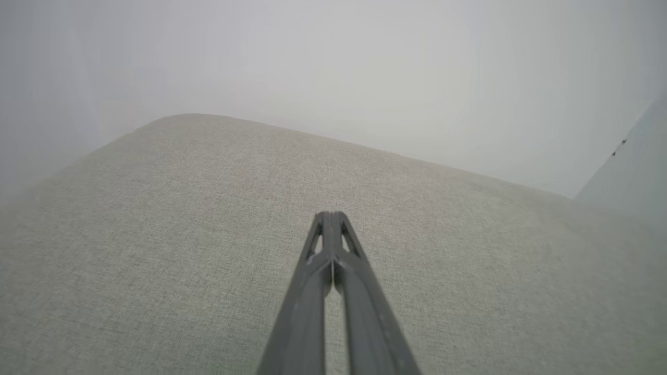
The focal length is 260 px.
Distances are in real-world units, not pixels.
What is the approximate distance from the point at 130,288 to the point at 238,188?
13.9 centimetres

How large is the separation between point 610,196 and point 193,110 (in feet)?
3.61

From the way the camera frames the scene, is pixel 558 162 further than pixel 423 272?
Yes

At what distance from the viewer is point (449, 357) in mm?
191

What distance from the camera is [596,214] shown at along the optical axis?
446 mm

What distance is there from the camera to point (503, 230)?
322mm

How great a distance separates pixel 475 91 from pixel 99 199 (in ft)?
2.25

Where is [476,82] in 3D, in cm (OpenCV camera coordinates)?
(32.0, -21.1, 57.3)

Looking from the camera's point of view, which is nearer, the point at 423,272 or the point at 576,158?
the point at 423,272

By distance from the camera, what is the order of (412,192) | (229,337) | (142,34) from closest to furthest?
1. (229,337)
2. (412,192)
3. (142,34)

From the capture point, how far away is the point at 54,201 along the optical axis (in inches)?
9.79

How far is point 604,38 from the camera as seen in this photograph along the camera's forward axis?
1.685 ft

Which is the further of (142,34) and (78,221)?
(142,34)

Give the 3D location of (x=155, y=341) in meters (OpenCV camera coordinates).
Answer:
(-0.117, 0.110, 0.166)

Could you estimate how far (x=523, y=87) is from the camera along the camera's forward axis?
57.3 cm

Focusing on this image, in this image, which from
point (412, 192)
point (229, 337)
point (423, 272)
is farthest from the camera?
point (412, 192)

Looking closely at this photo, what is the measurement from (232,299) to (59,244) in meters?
0.16

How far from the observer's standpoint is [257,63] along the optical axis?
579mm

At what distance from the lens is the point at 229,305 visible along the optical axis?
193 millimetres

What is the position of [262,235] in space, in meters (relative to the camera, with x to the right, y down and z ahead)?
(-0.067, 0.056, 0.247)

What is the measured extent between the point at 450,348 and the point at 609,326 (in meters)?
0.18

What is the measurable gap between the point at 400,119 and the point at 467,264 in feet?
1.42

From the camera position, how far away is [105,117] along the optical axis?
2.214 feet
